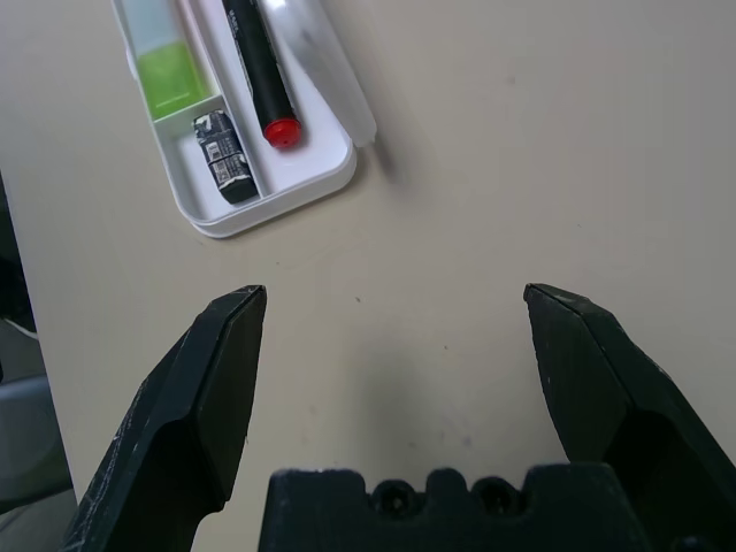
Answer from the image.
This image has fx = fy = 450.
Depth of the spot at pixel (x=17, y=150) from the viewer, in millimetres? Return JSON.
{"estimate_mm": 235}
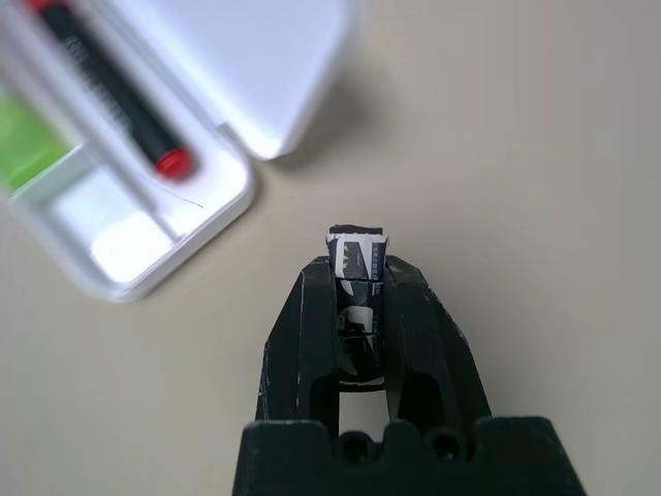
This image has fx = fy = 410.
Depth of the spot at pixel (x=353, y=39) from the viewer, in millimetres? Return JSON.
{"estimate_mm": 129}
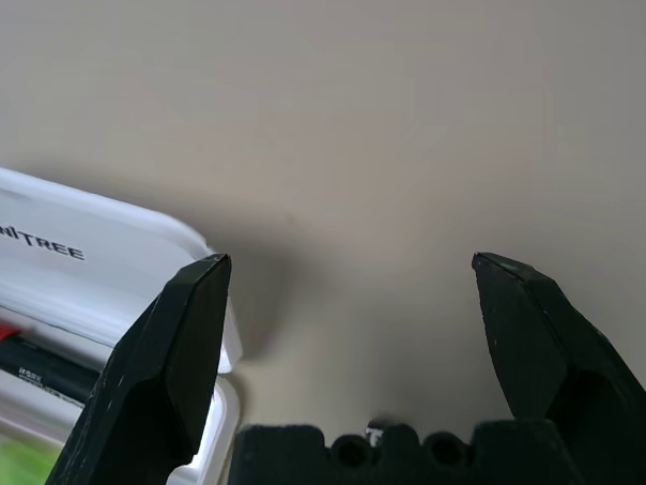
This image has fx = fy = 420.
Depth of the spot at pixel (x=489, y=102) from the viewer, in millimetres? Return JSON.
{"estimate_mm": 223}
